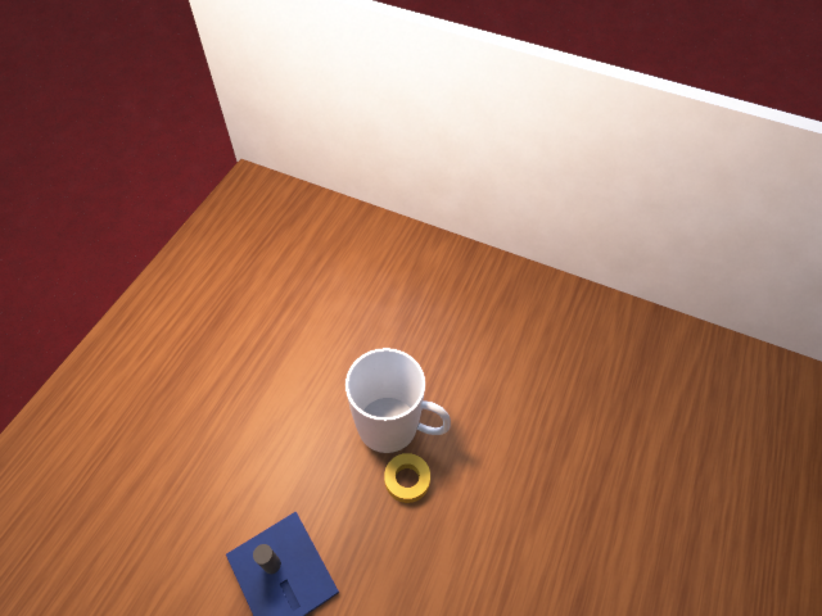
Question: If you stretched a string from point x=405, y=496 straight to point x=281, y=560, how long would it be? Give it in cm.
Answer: 16.9

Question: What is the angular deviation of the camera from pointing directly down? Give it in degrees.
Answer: 33

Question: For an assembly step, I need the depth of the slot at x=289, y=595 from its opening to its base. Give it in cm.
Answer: 0.7

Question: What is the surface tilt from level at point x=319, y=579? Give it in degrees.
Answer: 0

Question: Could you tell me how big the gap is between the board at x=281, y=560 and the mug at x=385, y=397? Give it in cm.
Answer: 12.4

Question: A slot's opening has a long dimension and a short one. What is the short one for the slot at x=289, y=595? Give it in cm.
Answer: 1.0

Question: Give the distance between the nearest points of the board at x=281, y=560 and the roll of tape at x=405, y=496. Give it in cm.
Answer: 11.3

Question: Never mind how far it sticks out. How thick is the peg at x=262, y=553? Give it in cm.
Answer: 2.1

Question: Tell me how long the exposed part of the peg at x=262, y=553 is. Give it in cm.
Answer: 6.2

